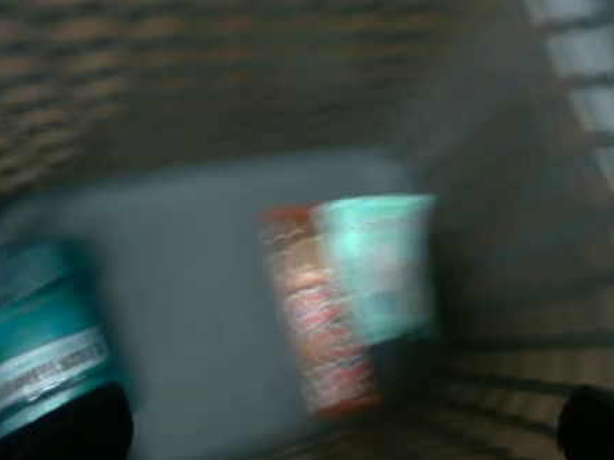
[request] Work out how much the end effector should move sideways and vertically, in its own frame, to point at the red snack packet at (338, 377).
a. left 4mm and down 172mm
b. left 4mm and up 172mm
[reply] a
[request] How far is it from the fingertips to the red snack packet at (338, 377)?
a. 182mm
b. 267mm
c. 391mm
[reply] b
